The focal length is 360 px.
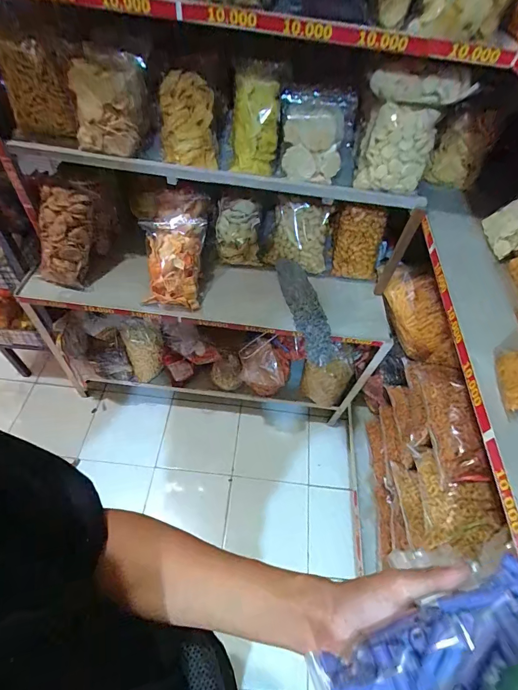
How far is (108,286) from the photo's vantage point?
3.528 feet

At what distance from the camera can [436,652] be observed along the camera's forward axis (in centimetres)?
24.0

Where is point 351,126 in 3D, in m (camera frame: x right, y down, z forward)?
(0.239, -0.566, 0.939)

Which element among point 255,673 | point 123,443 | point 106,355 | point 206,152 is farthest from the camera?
point 123,443

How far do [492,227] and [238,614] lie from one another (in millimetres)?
982

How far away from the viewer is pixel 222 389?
1404 millimetres

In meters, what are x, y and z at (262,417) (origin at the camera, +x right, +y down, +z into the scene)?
(0.014, 0.307, 1.534)

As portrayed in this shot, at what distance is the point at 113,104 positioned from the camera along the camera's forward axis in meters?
0.807

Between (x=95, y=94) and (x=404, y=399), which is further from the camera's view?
(x=404, y=399)

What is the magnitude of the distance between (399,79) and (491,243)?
16.85 inches

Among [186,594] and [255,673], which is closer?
[186,594]

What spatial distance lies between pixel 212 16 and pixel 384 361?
1.000 meters

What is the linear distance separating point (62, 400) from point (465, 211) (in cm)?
159.0

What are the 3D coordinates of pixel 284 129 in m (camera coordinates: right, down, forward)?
(0.061, -0.514, 0.864)

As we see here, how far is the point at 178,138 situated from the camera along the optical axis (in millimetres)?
918

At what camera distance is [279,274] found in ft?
3.799

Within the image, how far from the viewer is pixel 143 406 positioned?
1.521 metres

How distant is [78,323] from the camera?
1236mm

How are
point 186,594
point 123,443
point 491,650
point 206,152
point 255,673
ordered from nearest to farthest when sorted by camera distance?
1. point 491,650
2. point 186,594
3. point 206,152
4. point 255,673
5. point 123,443

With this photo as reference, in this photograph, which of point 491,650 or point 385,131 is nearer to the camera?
point 491,650

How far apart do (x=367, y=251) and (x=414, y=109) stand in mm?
402

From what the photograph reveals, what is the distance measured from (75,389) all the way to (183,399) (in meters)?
0.452

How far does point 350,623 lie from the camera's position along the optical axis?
280 mm
